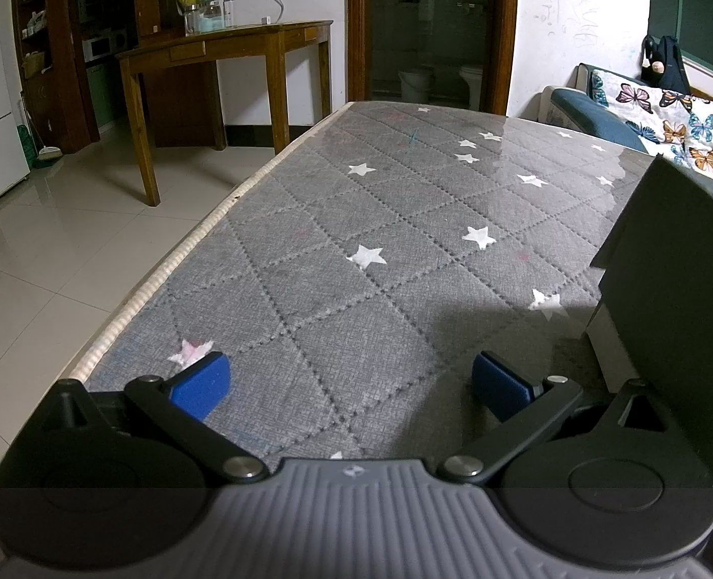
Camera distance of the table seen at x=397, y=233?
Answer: 24.1 centimeters
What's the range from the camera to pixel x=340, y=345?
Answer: 17.3 centimeters
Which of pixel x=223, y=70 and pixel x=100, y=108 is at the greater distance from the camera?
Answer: pixel x=100, y=108
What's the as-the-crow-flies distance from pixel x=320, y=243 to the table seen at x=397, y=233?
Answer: 5.0 centimeters
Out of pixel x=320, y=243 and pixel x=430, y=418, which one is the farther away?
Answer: pixel x=320, y=243
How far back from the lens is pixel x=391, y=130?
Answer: 41.0 centimeters
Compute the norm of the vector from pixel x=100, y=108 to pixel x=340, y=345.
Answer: 392.8 centimeters
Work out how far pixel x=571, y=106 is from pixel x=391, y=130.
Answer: 131.8 centimeters
